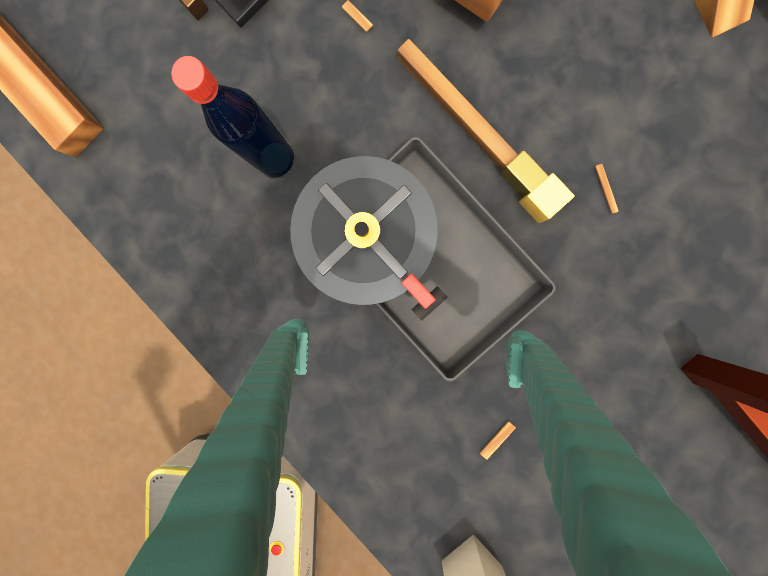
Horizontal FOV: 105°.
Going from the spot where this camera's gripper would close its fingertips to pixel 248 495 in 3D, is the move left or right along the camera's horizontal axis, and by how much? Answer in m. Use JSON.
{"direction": "left", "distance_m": 0.055}

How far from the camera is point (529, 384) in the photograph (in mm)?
201

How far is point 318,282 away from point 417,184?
0.523 ft

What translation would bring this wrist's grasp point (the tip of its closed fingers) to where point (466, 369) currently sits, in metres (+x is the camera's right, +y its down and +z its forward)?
(0.082, 0.043, 0.078)

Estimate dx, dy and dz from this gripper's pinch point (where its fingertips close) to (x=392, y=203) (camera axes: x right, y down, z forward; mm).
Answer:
(-12, -155, 40)

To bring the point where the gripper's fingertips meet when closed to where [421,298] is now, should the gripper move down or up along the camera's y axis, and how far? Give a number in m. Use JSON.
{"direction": "up", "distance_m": 0.048}

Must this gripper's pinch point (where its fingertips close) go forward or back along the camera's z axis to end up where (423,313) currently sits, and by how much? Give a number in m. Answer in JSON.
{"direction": "forward", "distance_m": 0.039}

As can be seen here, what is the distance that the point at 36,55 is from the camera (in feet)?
1.374

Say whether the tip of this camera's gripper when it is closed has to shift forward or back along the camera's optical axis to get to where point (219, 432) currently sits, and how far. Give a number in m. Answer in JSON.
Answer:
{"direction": "back", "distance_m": 0.198}

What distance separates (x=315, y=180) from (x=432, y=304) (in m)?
0.195

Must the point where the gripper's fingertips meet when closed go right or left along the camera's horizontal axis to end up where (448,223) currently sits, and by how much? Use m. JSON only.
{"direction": "right", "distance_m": 0.065}

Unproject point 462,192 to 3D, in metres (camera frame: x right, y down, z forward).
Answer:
(0.099, -0.121, 0.376)

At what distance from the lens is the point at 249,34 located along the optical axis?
40.8cm

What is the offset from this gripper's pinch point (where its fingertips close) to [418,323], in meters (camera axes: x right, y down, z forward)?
(0.025, -0.011, 0.109)

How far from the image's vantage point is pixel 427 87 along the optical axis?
38.9 centimetres

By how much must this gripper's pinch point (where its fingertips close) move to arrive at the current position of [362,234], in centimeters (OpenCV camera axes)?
(-4.6, -11.9, 3.1)

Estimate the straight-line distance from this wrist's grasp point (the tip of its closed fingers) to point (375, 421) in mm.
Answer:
178

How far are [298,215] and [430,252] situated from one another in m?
0.158

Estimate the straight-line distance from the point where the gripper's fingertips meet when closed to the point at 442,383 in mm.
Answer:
147

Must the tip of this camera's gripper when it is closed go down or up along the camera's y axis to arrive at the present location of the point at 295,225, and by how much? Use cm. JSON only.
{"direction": "up", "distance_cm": 13.2}
